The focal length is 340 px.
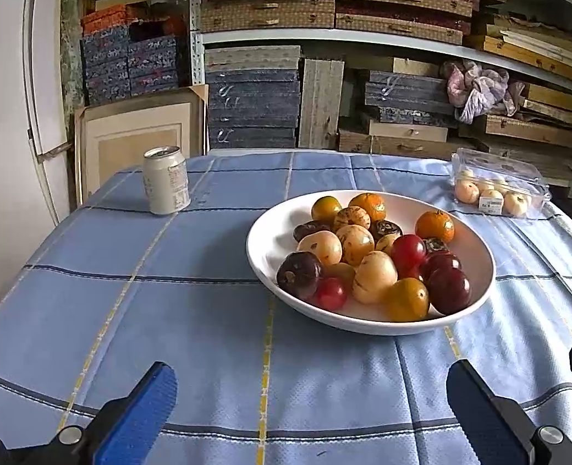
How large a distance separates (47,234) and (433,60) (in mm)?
1888

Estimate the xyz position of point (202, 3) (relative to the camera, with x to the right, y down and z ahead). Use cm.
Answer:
(-35.2, -93.0, 110.8)

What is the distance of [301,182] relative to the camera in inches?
22.39

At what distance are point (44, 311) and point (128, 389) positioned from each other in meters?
0.154

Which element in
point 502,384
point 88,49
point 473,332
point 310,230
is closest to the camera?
point 502,384

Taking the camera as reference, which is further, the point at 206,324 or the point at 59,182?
the point at 59,182

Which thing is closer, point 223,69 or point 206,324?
point 206,324

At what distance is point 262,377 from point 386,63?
1365 mm

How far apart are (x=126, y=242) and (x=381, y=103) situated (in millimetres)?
1195

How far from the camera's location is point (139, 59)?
1.296 meters

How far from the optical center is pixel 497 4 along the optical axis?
46.22 inches

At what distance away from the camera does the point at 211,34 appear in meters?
1.190

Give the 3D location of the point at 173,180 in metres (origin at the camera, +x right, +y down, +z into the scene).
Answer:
(-0.157, -0.074, 0.451)

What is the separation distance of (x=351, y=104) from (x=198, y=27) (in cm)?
75.2

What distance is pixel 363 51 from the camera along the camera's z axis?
50.80 inches

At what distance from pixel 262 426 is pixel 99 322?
191 millimetres

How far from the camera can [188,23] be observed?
1192 millimetres

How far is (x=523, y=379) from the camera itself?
211 millimetres

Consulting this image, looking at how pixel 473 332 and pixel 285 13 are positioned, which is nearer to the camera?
pixel 473 332

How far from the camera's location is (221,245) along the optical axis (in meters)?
0.396

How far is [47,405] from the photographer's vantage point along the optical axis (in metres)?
0.197

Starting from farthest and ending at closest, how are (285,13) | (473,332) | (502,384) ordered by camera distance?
(285,13), (473,332), (502,384)

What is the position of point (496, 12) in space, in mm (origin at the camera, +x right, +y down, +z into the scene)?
(966, -1101, 1137)
